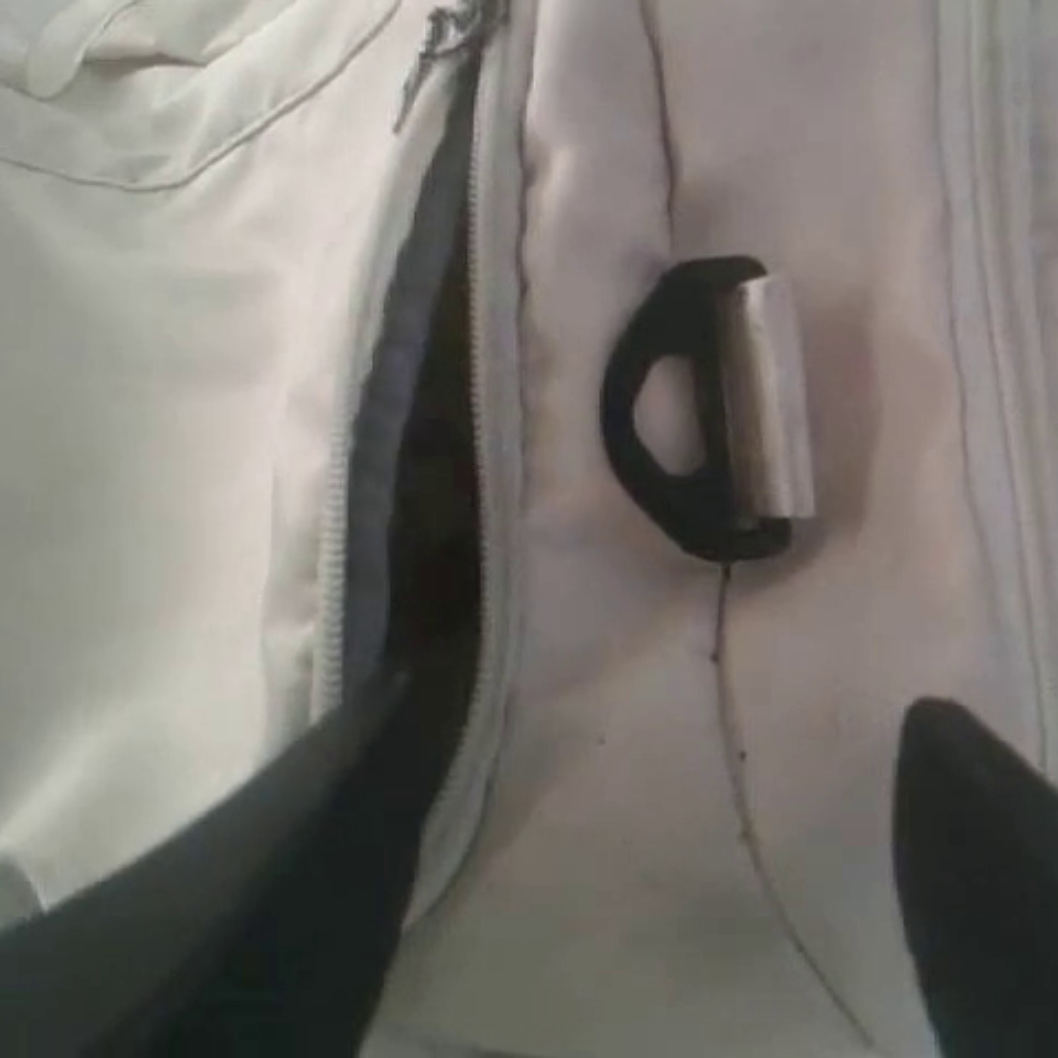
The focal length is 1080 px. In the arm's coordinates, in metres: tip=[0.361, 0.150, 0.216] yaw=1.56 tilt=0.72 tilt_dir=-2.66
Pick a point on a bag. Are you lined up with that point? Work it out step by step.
Bag: at (746, 413)
Where the gripper would land, going straight down: (782, 781)
Offset right in the image ~ -0.007 m
Offset up in the image ~ 0.060 m
Image right, in the arm's axes = (cos(yaw), sin(yaw)) = (cos(1.56), sin(1.56)) = (0.011, 1.000)
Image up, in the arm's axes = (-sin(yaw), cos(yaw)) = (-1.000, 0.011)
Move = offset right * image right + offset up * image up = -0.007 * (0.011, 1.000) + 0.060 * (-1.000, 0.011) = (-0.060, -0.006) m
Goal = tip + move = (0.361, 0.150) + (-0.060, -0.006) = (0.301, 0.144) m
Distance to move = sqrt((-0.060)**2 + (-0.006)**2) = 0.060 m
Lined up (within 0.02 m)? 0.060 >= 0.02, so no
